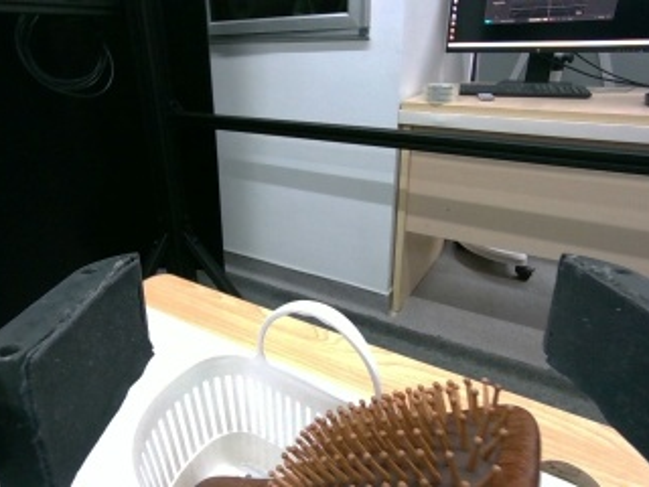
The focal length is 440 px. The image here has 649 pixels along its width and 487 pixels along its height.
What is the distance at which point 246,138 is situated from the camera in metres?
1.630

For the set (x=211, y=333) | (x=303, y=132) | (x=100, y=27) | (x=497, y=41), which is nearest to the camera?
(x=211, y=333)

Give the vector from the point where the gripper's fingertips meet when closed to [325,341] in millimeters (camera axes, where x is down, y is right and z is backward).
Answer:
(106, -3, -391)

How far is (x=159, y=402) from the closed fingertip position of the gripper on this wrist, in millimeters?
205

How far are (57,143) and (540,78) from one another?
5.239 ft

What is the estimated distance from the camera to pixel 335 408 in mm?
269

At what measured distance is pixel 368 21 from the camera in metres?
1.251

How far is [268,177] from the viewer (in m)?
1.649

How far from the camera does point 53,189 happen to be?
130.4 centimetres

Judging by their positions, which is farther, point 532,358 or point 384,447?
point 532,358

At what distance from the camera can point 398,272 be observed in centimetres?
156.0

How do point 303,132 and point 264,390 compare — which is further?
point 303,132

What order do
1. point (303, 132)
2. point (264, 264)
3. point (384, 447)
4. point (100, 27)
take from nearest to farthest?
point (384, 447) < point (303, 132) < point (100, 27) < point (264, 264)

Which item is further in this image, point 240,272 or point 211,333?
point 240,272

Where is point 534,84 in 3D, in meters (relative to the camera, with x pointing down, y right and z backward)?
(-0.522, 0.686, -1.467)

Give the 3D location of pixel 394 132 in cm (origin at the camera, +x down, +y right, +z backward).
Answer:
(-26.0, 16.4, -104.6)

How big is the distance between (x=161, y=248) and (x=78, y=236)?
269 mm

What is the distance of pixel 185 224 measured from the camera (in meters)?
1.546

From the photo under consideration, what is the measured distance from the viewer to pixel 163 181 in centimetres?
145.1

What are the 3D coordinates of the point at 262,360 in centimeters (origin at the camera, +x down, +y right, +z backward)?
(7.7, -4.1, -29.1)

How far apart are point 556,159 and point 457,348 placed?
73.5 centimetres

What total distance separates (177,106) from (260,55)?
32.6 centimetres

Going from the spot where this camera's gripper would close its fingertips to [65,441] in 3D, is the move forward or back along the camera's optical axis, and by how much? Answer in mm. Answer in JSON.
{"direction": "back", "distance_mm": 48}

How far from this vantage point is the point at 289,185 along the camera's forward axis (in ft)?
5.307

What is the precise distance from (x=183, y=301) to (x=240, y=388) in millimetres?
302

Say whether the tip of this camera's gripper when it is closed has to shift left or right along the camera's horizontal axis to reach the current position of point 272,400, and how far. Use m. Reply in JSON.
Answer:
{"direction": "left", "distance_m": 0.039}

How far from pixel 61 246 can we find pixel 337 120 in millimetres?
967
